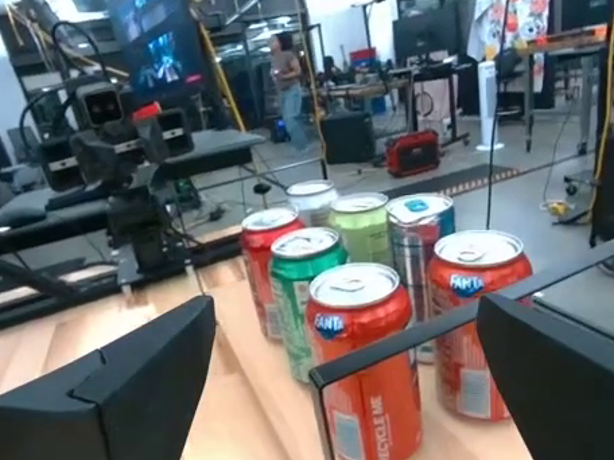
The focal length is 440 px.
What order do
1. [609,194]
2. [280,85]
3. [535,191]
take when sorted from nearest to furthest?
[609,194] < [535,191] < [280,85]

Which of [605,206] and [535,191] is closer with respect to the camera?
[605,206]

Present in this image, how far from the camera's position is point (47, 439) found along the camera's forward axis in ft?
0.17

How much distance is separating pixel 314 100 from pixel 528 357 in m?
5.19

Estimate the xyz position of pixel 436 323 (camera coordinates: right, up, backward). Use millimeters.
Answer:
(57, -41, -189)

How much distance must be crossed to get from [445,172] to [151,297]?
3.75 meters

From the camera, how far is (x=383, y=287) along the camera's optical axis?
25.6 cm

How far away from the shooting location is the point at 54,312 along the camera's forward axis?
706 mm

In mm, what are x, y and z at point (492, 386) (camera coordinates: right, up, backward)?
(121, -103, -281)

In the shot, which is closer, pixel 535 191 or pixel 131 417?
pixel 131 417

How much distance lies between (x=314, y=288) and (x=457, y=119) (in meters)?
5.40

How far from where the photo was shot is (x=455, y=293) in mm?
266

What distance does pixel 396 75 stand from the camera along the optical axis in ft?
15.74

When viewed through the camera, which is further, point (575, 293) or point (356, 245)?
point (575, 293)

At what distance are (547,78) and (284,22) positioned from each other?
2984mm

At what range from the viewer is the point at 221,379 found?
46.9cm

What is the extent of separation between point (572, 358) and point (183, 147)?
1.966 feet

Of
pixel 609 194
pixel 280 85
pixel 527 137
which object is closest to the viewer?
pixel 609 194

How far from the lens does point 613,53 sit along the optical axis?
218.8cm

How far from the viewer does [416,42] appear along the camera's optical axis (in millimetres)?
4913

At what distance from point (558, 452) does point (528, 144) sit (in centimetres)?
485.6

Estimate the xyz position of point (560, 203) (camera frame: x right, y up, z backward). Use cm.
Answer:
(168.7, 17.4, -286.1)

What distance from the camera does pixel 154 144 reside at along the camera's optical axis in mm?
536
